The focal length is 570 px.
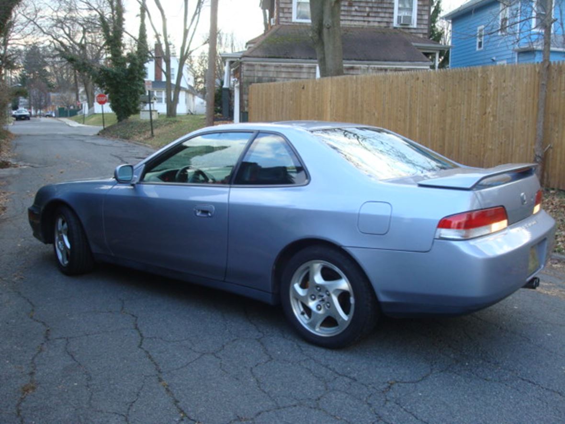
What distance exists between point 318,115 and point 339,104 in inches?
42.2

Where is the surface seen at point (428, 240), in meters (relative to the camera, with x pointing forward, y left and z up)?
(3.42, -0.87, -0.17)

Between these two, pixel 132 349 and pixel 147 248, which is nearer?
pixel 132 349

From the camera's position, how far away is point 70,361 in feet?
12.4

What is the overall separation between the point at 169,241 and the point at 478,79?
24.9 feet

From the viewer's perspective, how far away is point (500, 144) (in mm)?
10016

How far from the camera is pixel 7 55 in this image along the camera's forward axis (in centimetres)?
1975

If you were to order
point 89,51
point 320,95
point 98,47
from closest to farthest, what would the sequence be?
point 320,95 → point 98,47 → point 89,51

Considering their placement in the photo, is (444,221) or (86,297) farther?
(86,297)

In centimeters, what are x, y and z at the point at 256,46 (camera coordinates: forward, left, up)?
(2256, 103, 652)

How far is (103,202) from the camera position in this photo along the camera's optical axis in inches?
210

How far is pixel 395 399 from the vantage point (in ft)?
10.7

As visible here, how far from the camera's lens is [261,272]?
4.20 metres

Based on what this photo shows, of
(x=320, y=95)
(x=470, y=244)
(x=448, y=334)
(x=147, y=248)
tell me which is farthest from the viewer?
(x=320, y=95)

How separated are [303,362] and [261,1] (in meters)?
29.6

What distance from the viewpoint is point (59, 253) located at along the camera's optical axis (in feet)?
19.1

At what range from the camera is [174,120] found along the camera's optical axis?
31641 millimetres

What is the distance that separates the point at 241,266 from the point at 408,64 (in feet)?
63.6

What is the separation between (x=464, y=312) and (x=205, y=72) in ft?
223

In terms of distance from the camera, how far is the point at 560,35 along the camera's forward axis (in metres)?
16.8

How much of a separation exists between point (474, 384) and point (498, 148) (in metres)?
7.45

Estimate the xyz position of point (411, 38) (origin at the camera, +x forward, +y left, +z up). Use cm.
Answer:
(2411, -543, 731)

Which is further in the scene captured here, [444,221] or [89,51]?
[89,51]
